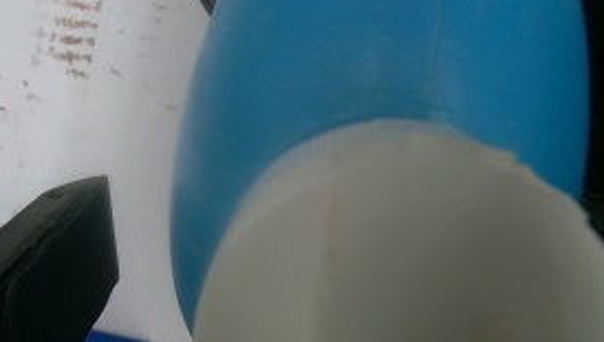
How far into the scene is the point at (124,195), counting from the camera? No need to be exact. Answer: ~34 centimetres
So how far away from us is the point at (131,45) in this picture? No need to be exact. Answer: ~32 centimetres
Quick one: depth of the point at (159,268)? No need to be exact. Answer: ~35 centimetres
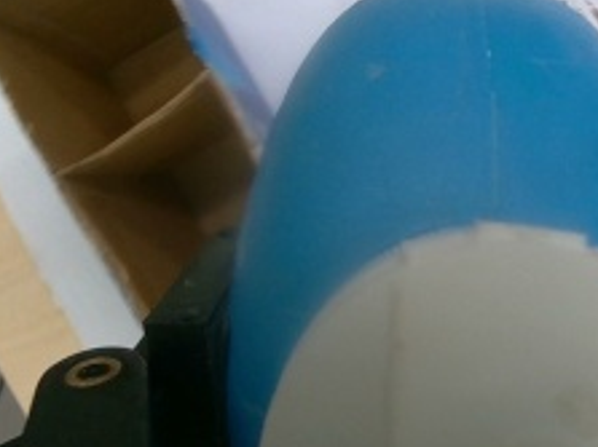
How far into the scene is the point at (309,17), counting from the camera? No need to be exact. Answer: ~45 centimetres
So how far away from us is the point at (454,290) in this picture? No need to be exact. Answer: ~7 centimetres
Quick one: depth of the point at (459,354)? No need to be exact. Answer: ~6 centimetres
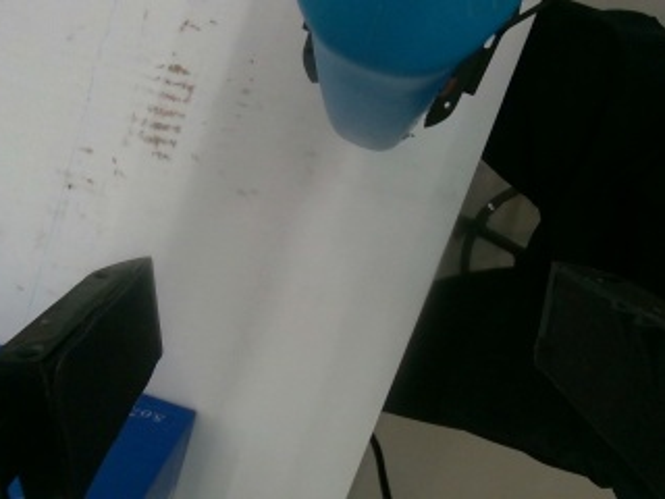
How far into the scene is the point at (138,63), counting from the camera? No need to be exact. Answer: ~34 centimetres
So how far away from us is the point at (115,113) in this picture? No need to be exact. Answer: ~34 centimetres
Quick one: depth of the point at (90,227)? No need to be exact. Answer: ~35 centimetres
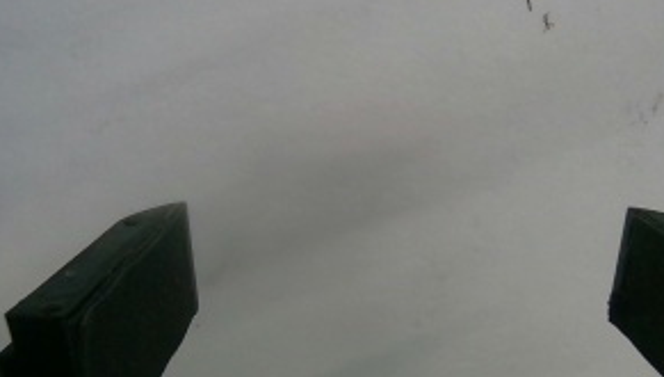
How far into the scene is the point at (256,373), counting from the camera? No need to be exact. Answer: ~16 centimetres
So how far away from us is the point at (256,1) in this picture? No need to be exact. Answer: ~14 centimetres
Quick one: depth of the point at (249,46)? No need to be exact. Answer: ~14 centimetres
